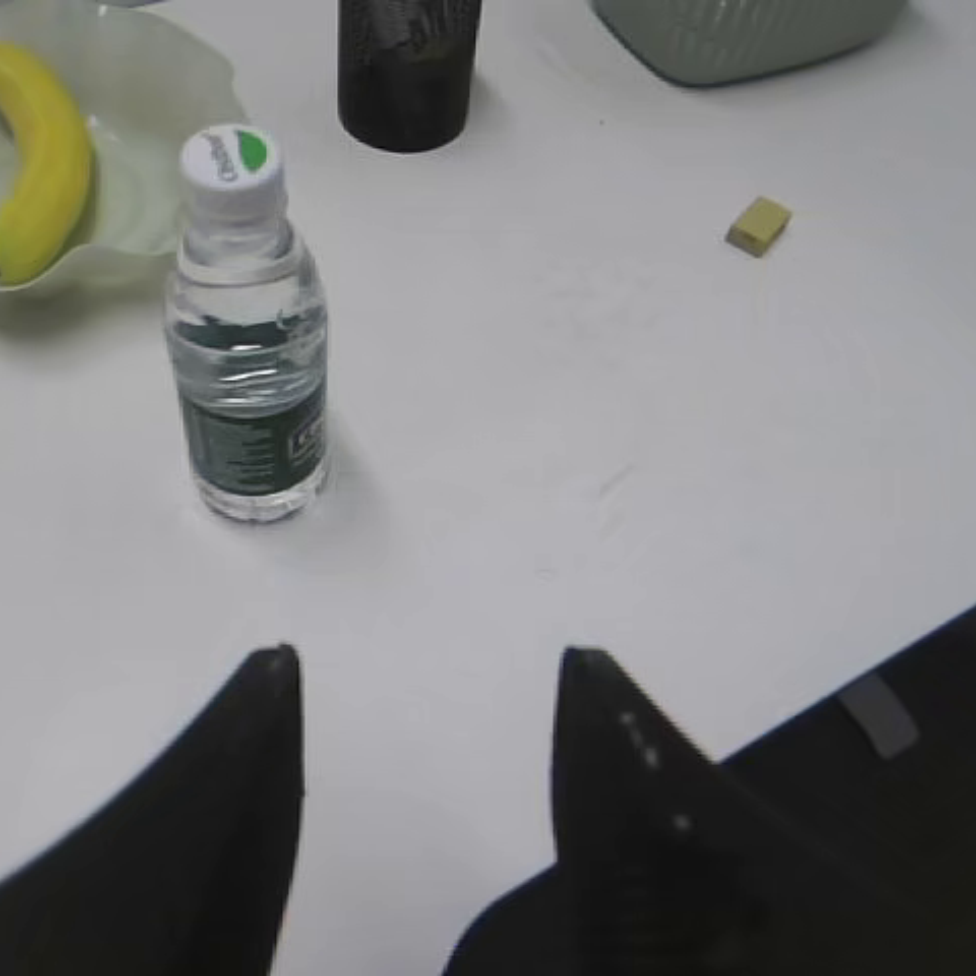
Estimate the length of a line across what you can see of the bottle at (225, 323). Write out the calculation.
Physical size ≈ 5.4 cm
Endpoints: (167, 323), (326, 323)
Size in pixels = 326 - 167 = 159 px
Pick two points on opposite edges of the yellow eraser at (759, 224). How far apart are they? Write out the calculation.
Physical size ≈ 3.3 cm
Endpoints: (740, 249), (777, 203)
Size in pixels = √((777 - 740)² + (249 - 203)²) = 59 px
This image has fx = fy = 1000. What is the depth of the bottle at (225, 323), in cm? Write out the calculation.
Distance = focal length · physical size / size in pixels = 1000 · 5.4 / 159 = 34.0 cm
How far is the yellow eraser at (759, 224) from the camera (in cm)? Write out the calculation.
Distance = focal length · physical size / size in pixels = 1000 · 3.3 / 59 = 55.9 cm
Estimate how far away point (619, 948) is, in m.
0.09
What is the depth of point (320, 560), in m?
0.42
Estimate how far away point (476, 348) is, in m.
0.49
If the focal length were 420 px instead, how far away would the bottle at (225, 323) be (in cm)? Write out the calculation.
Distance = focal length · physical size / size in pixels = 420 · 5.4 / 159 = 14.3 cm
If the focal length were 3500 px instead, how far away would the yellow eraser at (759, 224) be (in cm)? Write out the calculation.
Distance = focal length · physical size / size in pixels = 3500 · 3.3 / 59 = 195.8 cm
